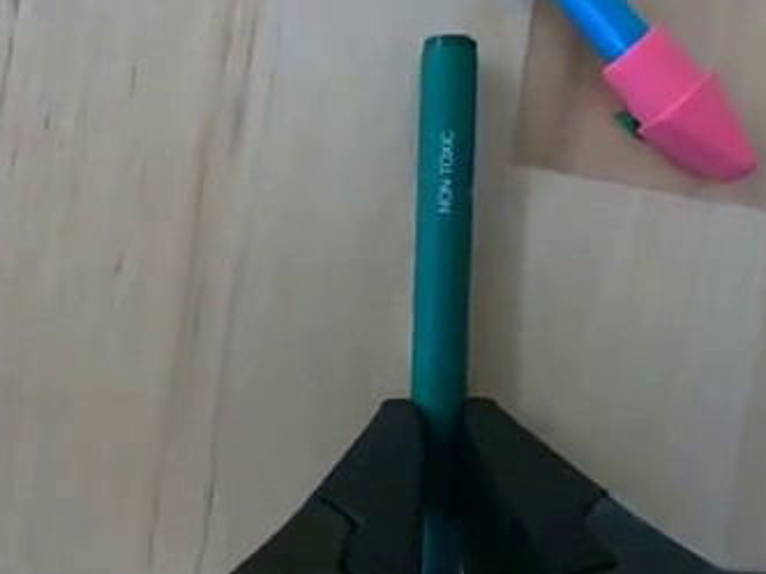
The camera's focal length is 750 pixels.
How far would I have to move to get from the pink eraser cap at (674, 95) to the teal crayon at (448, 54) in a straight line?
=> roughly 3.0 centimeters
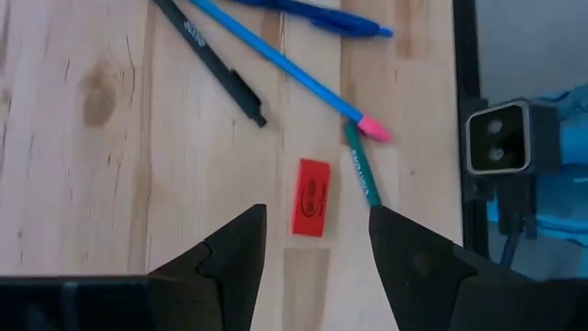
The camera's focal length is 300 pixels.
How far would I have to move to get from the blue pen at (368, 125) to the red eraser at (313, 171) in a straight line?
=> roughly 5.0 centimeters
